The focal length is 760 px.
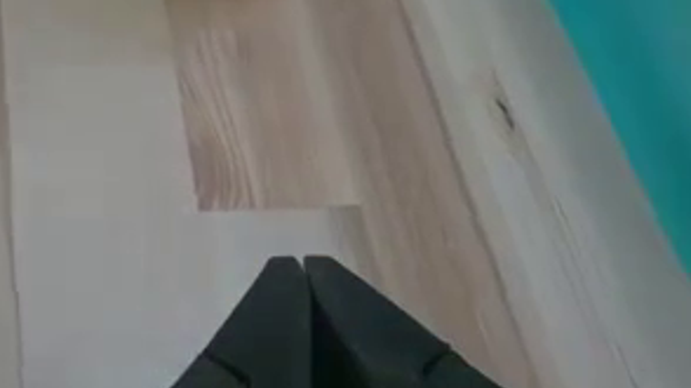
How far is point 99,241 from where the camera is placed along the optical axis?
0.167 m

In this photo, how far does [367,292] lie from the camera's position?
3.69 inches

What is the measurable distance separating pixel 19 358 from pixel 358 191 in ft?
0.312

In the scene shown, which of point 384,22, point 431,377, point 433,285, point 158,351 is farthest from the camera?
point 384,22

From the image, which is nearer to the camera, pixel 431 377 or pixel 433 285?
pixel 431 377

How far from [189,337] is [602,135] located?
0.154 meters

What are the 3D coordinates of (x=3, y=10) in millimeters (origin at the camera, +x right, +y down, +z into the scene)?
(-87, -47, 181)

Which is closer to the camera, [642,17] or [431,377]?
[431,377]

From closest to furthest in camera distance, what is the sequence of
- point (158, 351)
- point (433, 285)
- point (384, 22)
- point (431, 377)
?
point (431, 377)
point (158, 351)
point (433, 285)
point (384, 22)

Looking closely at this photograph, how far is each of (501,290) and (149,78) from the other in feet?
0.352

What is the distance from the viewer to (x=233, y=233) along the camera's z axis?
0.599ft

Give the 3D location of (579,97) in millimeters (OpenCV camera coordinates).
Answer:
(74, -31, 260)

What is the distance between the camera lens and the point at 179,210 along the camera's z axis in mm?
179

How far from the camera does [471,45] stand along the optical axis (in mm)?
249

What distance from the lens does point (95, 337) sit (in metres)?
0.157

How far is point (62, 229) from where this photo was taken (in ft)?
0.538

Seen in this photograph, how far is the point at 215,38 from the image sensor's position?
0.207 meters

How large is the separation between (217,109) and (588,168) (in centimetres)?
11.8

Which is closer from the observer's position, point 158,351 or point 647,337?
point 158,351

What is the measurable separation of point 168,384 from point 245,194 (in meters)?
0.051

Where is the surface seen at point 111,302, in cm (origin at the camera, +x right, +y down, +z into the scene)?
(-5.1, 2.4, 16.2)

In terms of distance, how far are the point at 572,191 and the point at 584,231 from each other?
0.042 ft

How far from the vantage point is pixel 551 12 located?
0.275 m
